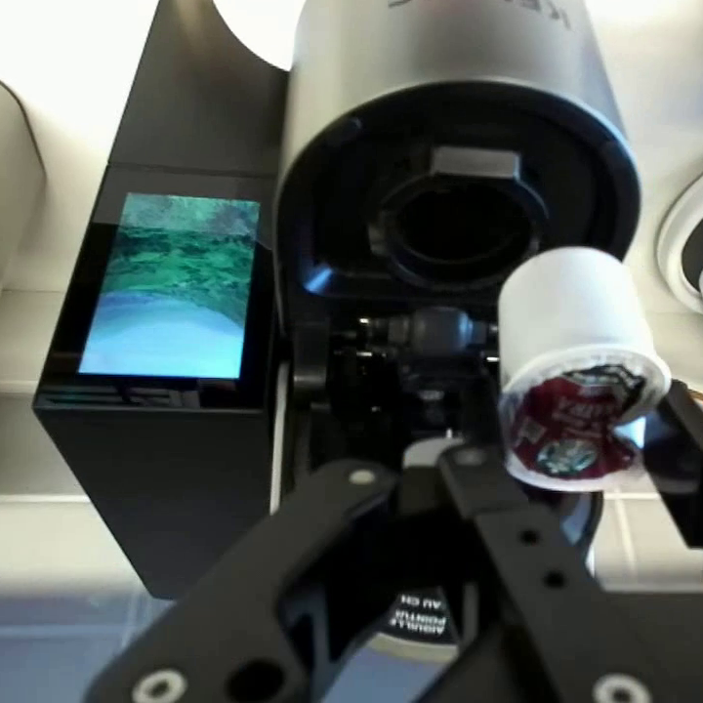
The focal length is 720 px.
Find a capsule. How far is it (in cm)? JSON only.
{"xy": [581, 365], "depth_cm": 15.7}
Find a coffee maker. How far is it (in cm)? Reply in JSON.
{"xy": [455, 217], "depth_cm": 23.9}
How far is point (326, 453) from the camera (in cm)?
25.7
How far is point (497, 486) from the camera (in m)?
0.12
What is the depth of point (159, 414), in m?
0.26
